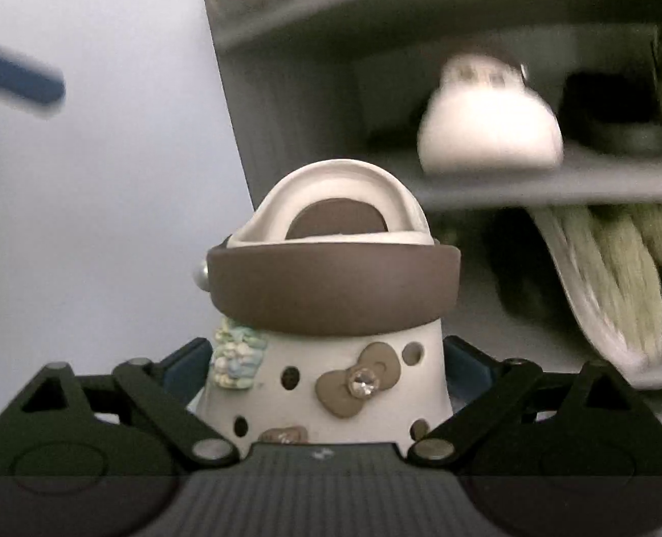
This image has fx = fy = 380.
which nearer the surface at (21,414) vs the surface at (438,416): surface at (21,414)
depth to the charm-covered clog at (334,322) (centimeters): 9.0
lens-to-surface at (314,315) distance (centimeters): 8.9
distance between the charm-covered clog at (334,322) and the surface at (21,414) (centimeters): 7.7
